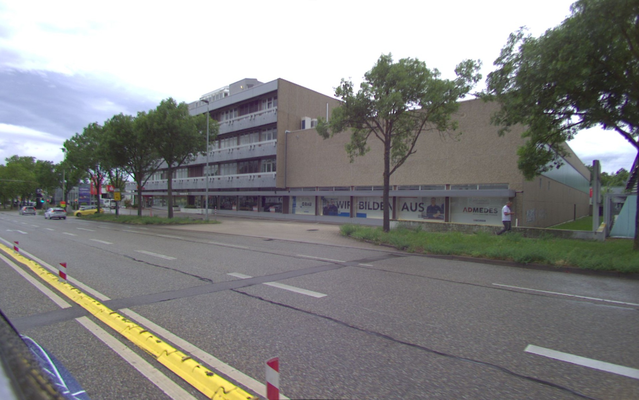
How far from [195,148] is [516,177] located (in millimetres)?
25977

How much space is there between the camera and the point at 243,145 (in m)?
48.3

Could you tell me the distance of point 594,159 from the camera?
13.5 metres

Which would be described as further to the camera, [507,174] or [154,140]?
[154,140]

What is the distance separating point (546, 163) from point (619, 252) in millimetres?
5679

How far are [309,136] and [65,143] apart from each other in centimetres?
3099

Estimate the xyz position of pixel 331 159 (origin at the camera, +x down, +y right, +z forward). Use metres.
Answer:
(-4.18, 1.89, 35.90)

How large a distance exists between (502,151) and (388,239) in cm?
1646

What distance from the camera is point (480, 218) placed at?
2647cm

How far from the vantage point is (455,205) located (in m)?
27.8

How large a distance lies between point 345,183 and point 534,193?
1651 centimetres

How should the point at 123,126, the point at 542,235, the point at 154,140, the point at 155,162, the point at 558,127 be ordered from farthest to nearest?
the point at 155,162 > the point at 123,126 > the point at 154,140 > the point at 542,235 > the point at 558,127

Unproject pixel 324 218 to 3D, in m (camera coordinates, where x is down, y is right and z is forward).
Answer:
(2.05, 1.09, 36.58)

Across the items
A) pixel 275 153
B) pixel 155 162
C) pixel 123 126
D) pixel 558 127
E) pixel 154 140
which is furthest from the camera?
pixel 275 153

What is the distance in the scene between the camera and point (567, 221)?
44615 millimetres

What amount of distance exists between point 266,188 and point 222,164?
41.6ft

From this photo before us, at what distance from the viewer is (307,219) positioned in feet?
126

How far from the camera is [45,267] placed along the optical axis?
821 centimetres

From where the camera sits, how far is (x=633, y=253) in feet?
29.2

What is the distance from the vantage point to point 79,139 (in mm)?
36597

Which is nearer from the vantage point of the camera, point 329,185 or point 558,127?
point 558,127

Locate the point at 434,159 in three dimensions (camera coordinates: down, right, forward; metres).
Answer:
(-3.25, 10.17, 28.23)
